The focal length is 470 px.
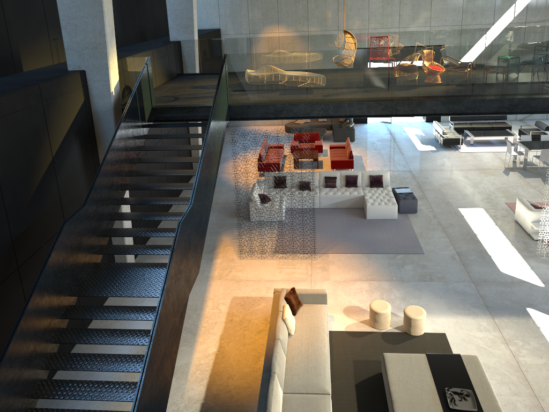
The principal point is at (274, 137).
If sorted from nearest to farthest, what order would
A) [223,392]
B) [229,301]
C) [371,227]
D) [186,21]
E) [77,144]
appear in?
[223,392] < [77,144] < [229,301] < [371,227] < [186,21]

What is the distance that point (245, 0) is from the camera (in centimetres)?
2206

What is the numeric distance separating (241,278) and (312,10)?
1471 cm

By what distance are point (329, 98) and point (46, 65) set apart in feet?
27.7

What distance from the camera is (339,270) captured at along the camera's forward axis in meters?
10.8

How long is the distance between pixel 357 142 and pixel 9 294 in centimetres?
1537

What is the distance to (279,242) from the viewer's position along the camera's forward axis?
12.2 metres

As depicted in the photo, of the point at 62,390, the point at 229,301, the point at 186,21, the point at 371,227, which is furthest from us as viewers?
the point at 186,21

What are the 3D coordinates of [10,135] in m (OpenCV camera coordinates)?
(-3.95, -0.02, 7.04)

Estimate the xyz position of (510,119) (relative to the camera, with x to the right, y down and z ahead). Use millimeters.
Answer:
(11301, -831, 22564)

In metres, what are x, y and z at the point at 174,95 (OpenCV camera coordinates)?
(-2.55, -1.06, 11.98)

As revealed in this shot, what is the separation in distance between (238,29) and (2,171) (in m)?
16.8

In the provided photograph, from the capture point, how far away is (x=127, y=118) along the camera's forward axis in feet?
30.2

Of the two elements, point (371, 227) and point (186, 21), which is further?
point (186, 21)

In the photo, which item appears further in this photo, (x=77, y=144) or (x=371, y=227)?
(x=371, y=227)

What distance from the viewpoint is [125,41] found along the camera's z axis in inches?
574

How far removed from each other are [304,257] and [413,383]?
182 inches

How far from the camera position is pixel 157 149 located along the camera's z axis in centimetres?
958

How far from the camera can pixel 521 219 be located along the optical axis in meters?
12.4

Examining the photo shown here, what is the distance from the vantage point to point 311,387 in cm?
710

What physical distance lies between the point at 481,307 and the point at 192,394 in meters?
5.73

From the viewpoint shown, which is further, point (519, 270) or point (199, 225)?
point (519, 270)

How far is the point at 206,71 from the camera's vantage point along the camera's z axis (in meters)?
30.9
